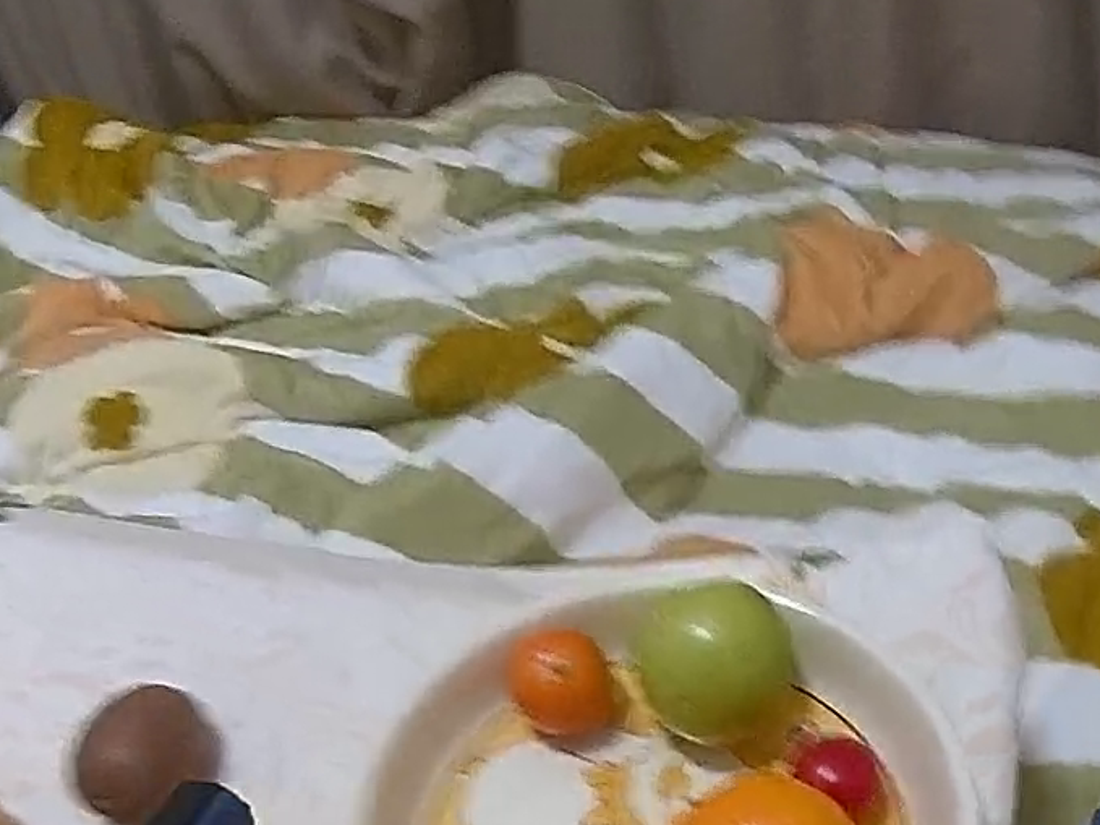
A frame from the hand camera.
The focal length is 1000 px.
Could you tell me the width of the green apple seen at (710, 649)? Give it in m. 0.05 m.
distance camera the flowered quilt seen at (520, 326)
Give it in m. 0.87 m.
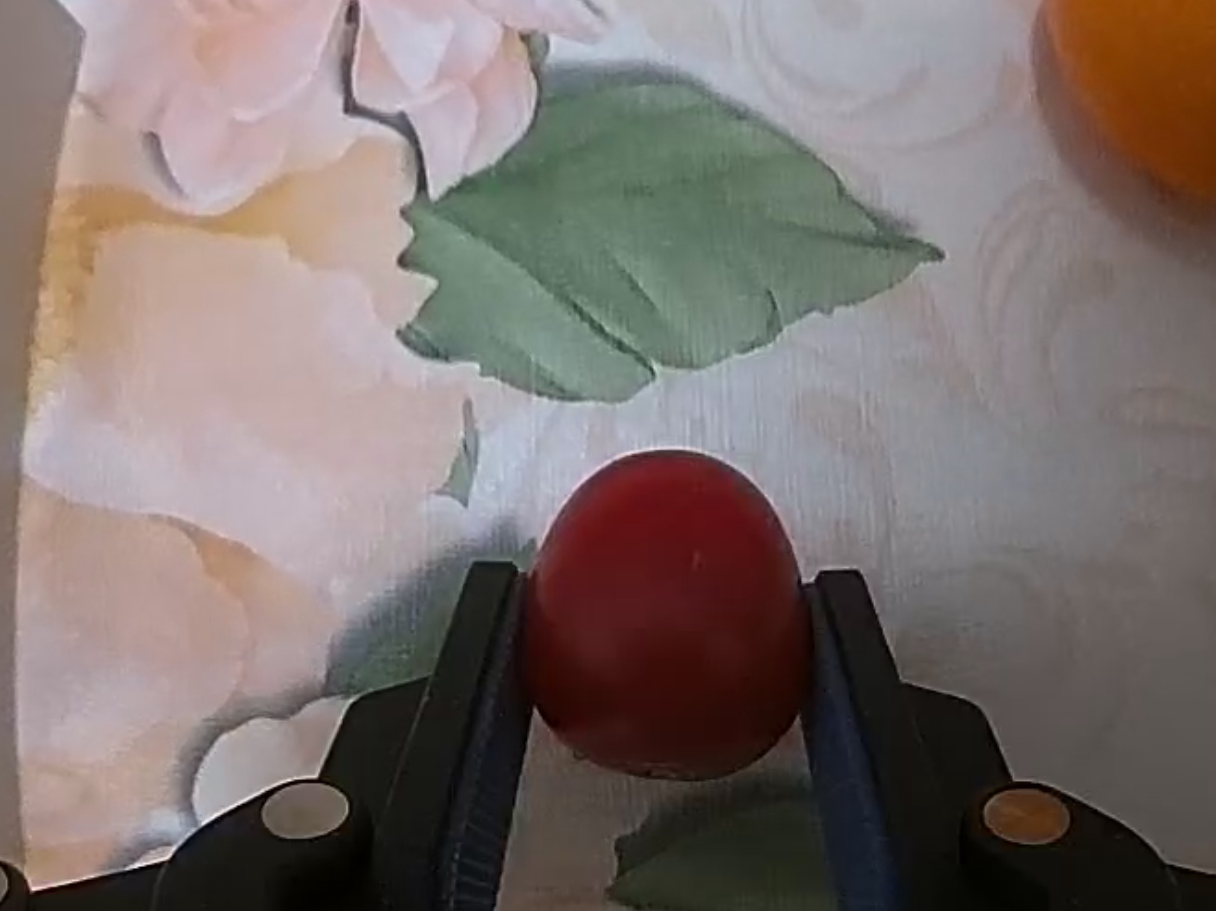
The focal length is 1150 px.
Could you tell me the width of the small red fruit seen at (659, 610)? Give it in m. 0.03 m.
distance camera the small red fruit seen at (659, 610)
Give it in m. 0.10 m.
